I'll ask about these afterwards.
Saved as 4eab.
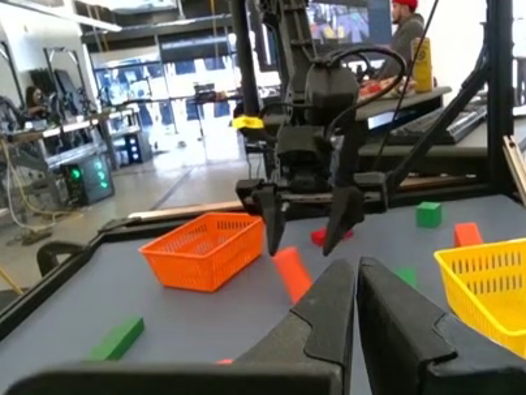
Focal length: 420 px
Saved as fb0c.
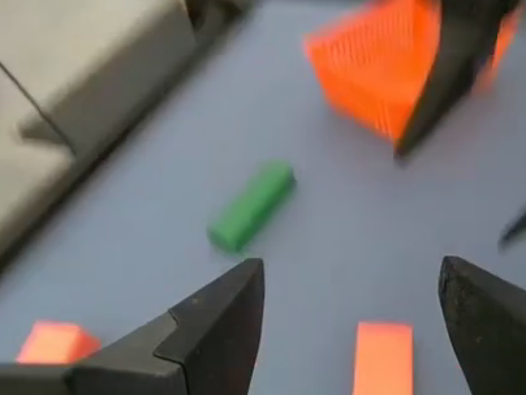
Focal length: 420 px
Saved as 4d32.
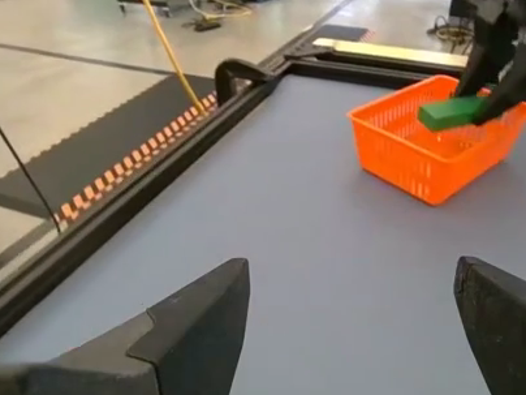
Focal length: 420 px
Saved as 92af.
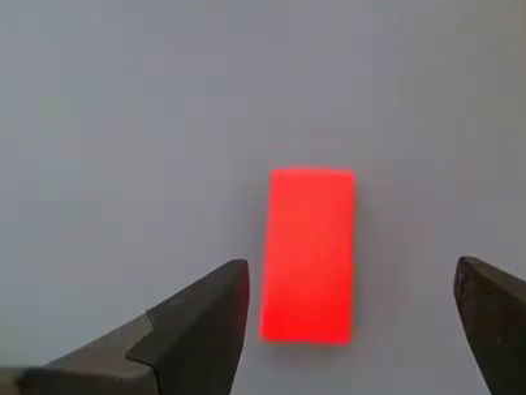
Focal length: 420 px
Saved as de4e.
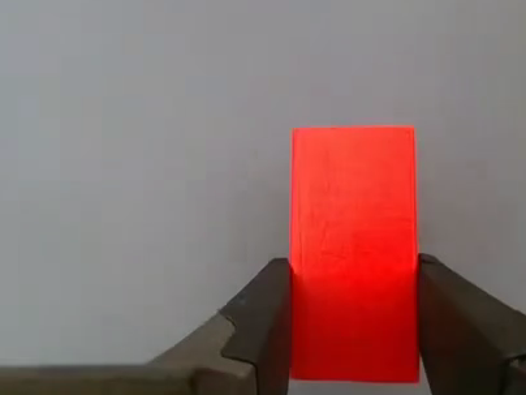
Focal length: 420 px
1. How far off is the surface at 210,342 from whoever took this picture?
0.07 m
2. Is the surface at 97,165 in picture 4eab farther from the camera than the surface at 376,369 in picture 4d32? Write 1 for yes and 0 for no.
1
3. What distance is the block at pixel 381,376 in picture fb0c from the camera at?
0.21 m
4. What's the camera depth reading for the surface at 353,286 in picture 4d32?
0.29 m
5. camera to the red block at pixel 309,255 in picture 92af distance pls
0.15 m
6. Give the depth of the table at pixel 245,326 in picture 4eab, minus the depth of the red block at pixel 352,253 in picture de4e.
0.35 m
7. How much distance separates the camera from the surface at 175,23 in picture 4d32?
4.11 m
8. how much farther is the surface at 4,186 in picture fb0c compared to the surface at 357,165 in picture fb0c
1.58 m
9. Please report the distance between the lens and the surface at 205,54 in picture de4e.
0.16 m
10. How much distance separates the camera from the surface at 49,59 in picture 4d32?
3.46 m
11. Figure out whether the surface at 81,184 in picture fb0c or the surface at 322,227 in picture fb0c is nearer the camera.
the surface at 322,227 in picture fb0c
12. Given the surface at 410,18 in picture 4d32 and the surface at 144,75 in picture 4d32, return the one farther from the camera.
the surface at 410,18 in picture 4d32
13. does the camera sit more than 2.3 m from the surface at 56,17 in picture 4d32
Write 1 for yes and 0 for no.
1
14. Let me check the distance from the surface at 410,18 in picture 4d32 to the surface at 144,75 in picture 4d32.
2.45 m
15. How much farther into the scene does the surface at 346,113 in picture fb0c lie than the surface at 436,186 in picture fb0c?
0.07 m
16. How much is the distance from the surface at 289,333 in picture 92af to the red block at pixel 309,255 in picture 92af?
0.03 m
